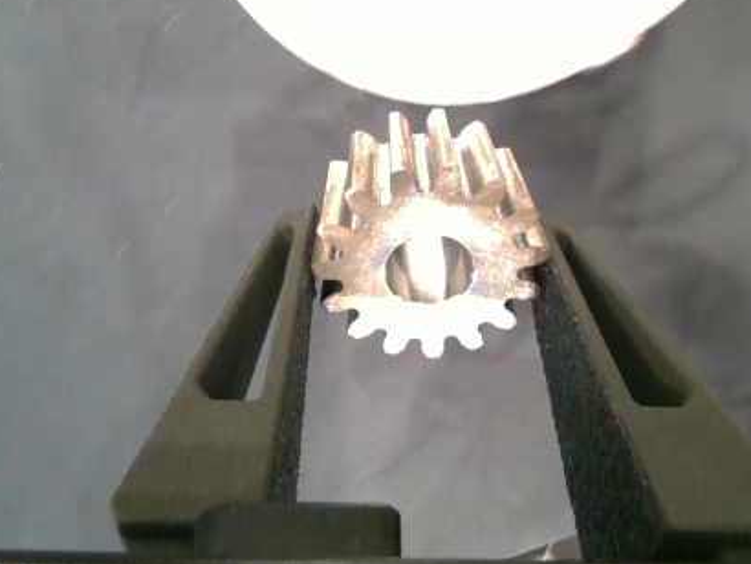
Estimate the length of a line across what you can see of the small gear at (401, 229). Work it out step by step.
Actual span ≈ 3.9 cm
Endpoints: (321, 219), (546, 249)
Apparent span = √((546 − 321)² + (249 − 219)²) = 227 px
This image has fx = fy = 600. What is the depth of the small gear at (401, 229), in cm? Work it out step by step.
Depth = focal length × actual span ÷ apparent span = 600 × 3.9 ÷ 227 = 10.3 cm
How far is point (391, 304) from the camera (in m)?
0.110
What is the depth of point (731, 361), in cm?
22.1
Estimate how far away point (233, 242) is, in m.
0.192
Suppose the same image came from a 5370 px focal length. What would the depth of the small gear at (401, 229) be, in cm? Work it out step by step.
Depth = focal length × actual span ÷ apparent span = 5370 × 3.9 ÷ 227 = 92.3 cm
